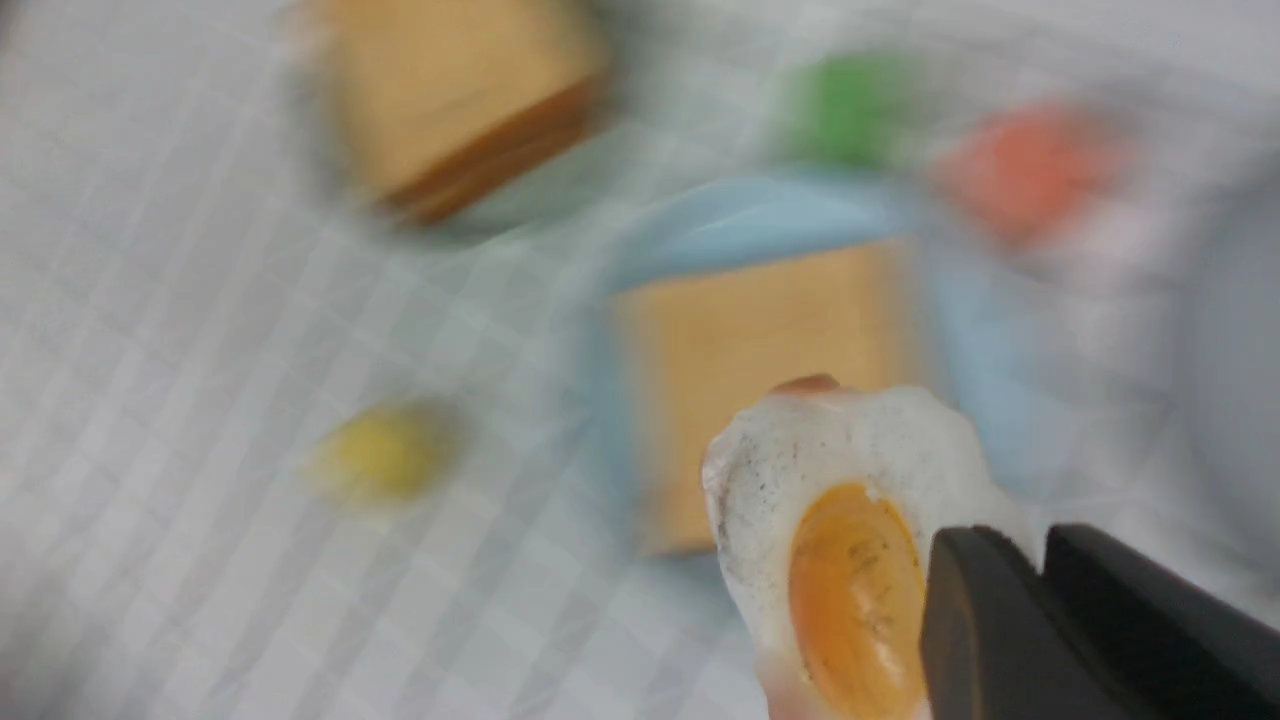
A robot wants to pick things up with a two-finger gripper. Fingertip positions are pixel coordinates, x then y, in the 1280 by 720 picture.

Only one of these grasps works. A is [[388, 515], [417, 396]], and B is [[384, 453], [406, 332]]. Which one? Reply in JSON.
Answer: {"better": "A", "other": "finger_hits_object"}

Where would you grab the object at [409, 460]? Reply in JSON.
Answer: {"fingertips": [[392, 519], [412, 394]]}

